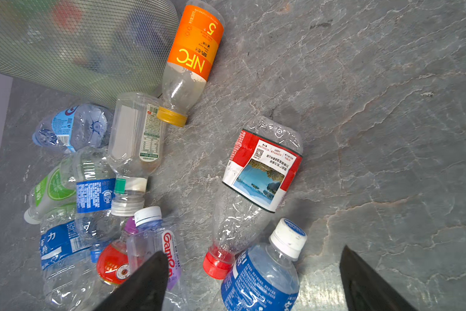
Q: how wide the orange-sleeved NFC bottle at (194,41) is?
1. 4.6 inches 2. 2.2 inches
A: 2.
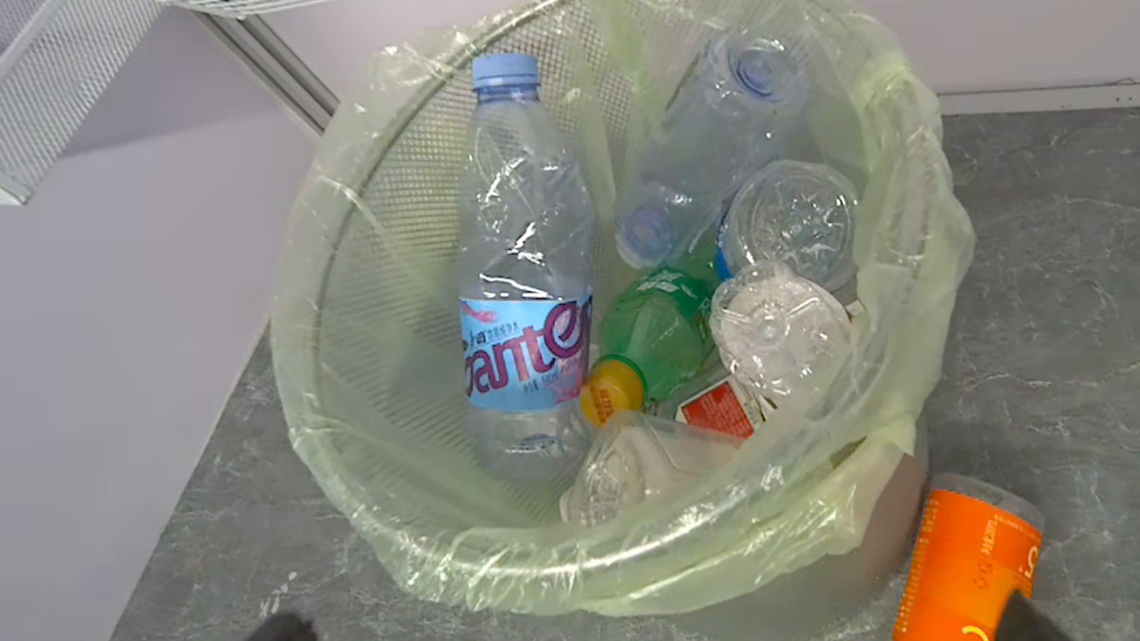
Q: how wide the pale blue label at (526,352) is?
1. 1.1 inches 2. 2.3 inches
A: 2.
